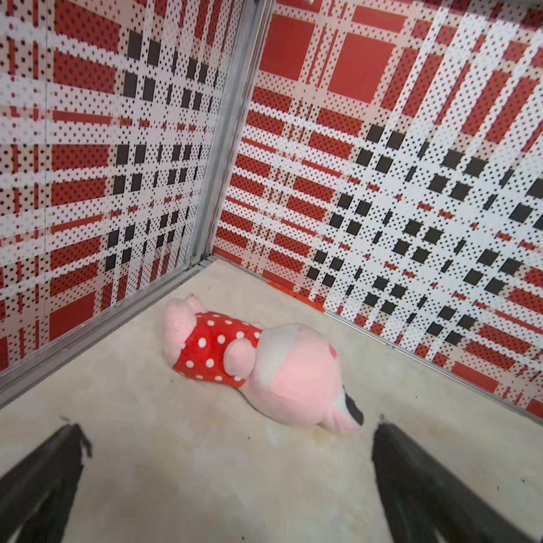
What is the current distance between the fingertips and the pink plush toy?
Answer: roughly 18.6 centimetres
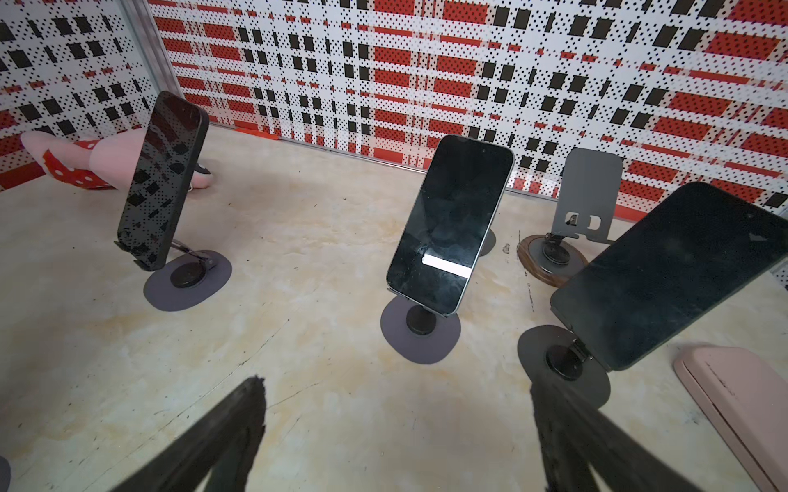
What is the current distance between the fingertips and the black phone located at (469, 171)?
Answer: roughly 19.6 centimetres
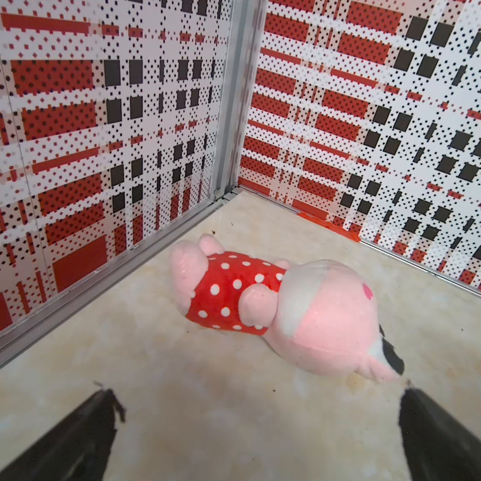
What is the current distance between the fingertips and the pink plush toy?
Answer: roughly 14.0 centimetres
